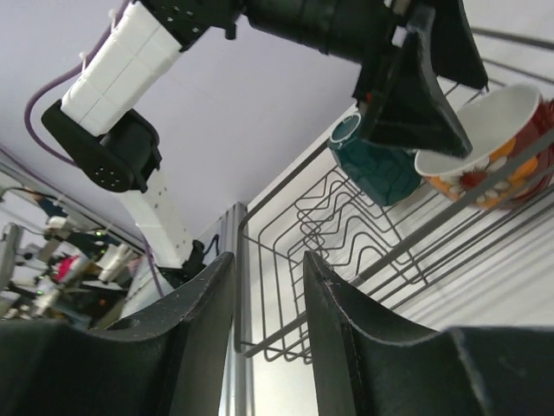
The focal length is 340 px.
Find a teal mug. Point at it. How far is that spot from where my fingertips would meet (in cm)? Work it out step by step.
Where the fingertips would meet: pixel (268, 257), depth ≈ 14.9 cm
Teal mug: pixel (383, 172), depth ≈ 40.8 cm
Ahead = object depth - fingertip depth = 40.8 - 14.9 = 25.9 cm
Right of the fingertips ≈ 13.3 cm
Down from the fingertips ≈ -6.6 cm
Straight-line distance = √(ahead² + right² + down²) = √(25.9² + 13.3² + (-6.6)²) = 29.9 cm
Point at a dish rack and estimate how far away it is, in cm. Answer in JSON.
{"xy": [399, 251], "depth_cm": 27.7}
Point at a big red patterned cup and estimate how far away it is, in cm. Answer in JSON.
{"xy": [503, 121], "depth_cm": 31.9}
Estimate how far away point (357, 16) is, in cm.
24.0
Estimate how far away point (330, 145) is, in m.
0.420
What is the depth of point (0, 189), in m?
0.874
